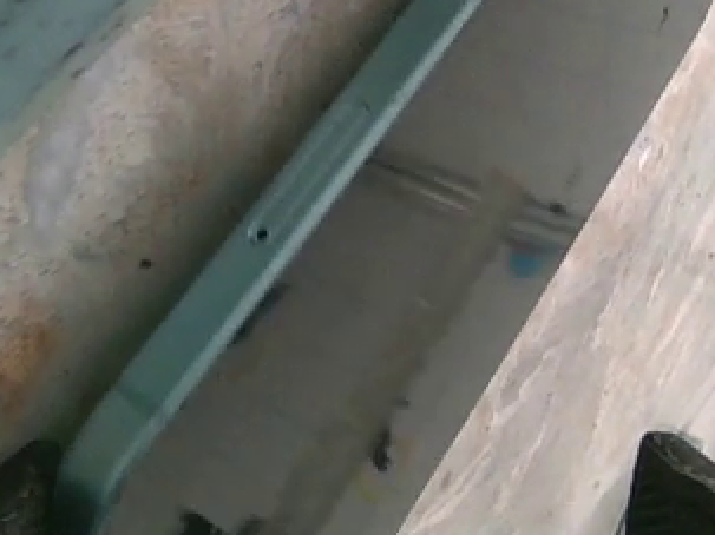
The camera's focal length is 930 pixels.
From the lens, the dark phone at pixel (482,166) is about 5 in away.
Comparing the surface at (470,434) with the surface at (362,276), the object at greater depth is the surface at (470,434).
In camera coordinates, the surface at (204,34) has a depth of 3 in.
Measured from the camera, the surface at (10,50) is 3 in away.
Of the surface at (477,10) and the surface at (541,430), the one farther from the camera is the surface at (541,430).
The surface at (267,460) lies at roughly 4 in from the camera.
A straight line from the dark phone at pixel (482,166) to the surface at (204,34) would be 2 in long.
